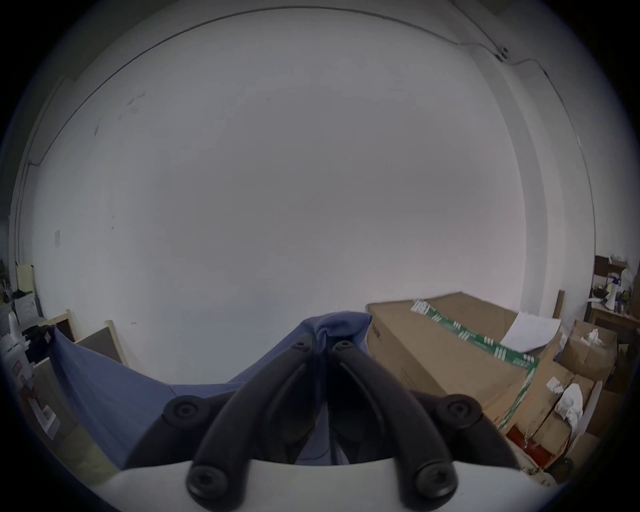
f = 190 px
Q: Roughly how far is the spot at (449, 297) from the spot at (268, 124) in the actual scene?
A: roughly 113.3 cm
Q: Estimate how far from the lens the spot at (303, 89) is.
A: roughly 65.9 cm
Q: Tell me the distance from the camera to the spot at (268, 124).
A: roughly 67.0 cm
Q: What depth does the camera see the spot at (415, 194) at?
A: roughly 74.5 cm
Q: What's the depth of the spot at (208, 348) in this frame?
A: roughly 73.0 cm
